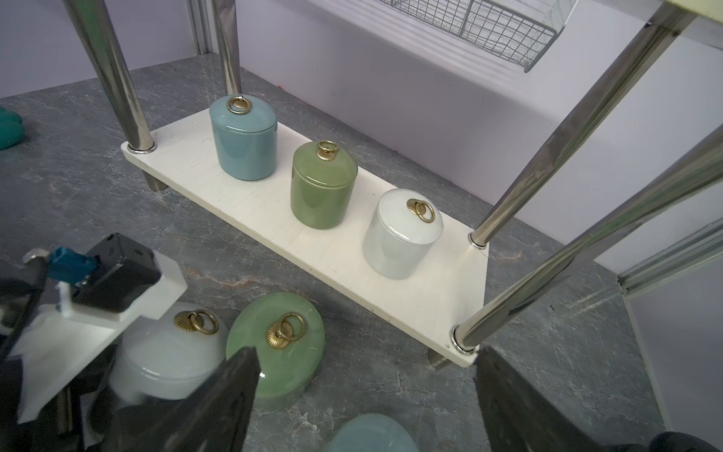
Q: The pale blue canister at 375,434 is how far from the camera?
1: 38 cm 2: 20 cm
A: 2
Q: Between pixel 310,89 and pixel 406,69, which is further from where the shot was taken?
1: pixel 310,89 2: pixel 406,69
A: 1
Q: Find the depth of pixel 232,426.
1: 8 cm 2: 13 cm
A: 1
